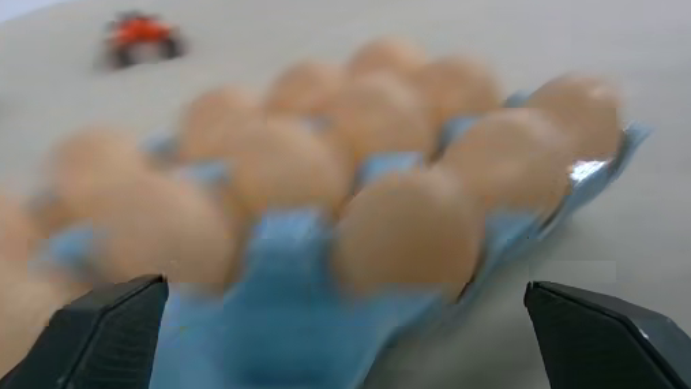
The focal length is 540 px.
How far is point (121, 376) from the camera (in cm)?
7.8
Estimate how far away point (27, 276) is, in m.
0.139
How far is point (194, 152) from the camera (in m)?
0.185
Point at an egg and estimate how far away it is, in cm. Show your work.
Pixel: (409, 232)
Opposite edges: (337, 230), (482, 232)
Span in the image = √((482 − 337)² + (232 − 230)²) = 145 px
Physical span ≈ 3.8 cm
Distance from the camera = focal length × physical span ÷ span in the image = 540 × 3.8 ÷ 145 = 14.2 cm
